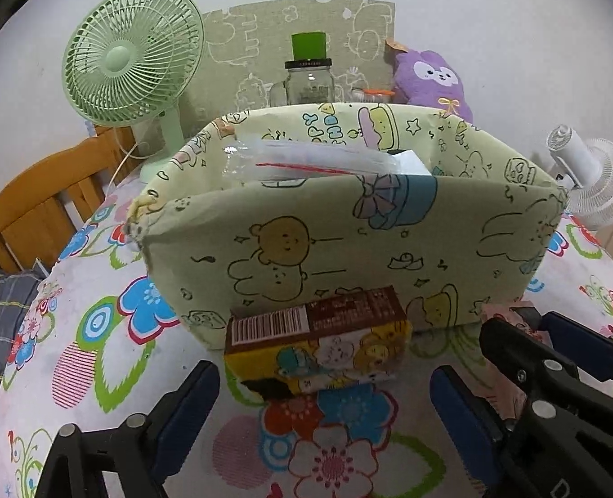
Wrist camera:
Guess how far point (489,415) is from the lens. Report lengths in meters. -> approx. 0.056 meters
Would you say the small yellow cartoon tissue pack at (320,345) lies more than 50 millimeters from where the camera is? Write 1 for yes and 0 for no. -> 1
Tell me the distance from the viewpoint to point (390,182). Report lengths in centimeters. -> approx. 8.3 centimeters
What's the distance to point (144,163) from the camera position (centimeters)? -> approx. 42.5 centimeters
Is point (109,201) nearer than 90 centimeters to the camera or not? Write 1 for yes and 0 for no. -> 1
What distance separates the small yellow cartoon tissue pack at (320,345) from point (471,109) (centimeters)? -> approx. 67.1 centimeters
